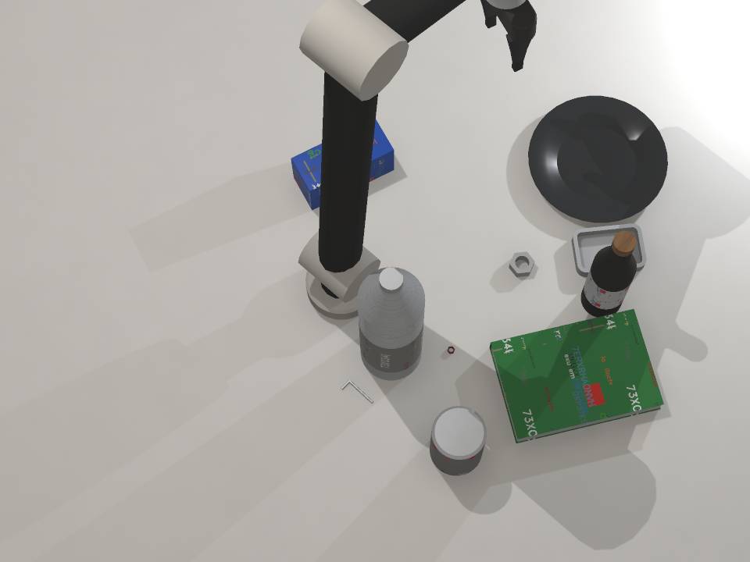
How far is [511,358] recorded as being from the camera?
2.109 metres

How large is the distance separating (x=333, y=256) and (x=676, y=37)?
2.305ft

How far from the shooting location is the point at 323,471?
82.10 inches

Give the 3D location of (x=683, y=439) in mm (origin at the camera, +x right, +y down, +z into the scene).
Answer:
(435, 224, 2095)

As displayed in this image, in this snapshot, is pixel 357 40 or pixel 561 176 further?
pixel 561 176

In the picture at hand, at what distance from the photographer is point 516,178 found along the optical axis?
2232 millimetres

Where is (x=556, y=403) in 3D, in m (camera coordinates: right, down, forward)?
(0.255, 0.172, 2.086)

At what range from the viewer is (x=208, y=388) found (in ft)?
6.979

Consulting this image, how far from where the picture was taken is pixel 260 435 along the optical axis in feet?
6.900

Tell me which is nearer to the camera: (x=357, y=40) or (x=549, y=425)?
(x=357, y=40)

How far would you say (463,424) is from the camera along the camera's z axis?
1.993 m

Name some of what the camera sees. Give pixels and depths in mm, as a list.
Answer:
- bottle (391, 322): 1899 mm
- plate (598, 159): 2236 mm

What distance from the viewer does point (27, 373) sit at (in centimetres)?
213.7

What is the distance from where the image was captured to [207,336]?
215.3 centimetres

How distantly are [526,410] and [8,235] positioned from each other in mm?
806

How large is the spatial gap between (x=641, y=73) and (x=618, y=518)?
2.269ft

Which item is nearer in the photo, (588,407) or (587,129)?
(588,407)

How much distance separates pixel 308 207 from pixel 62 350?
41.8 cm
